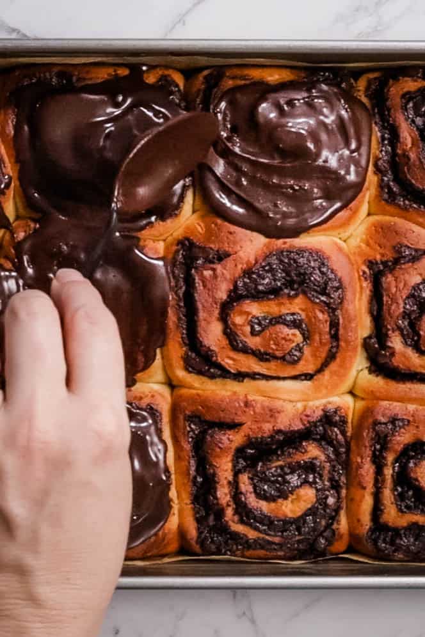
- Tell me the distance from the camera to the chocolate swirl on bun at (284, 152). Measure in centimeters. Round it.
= 47
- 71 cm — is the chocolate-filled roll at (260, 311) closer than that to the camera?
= yes
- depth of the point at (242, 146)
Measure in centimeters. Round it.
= 47
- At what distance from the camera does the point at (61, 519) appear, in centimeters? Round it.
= 35
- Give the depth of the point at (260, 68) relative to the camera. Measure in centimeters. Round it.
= 48
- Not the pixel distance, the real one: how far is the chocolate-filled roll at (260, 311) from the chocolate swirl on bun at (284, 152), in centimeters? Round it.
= 6
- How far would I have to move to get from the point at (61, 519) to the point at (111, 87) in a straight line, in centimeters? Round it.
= 19
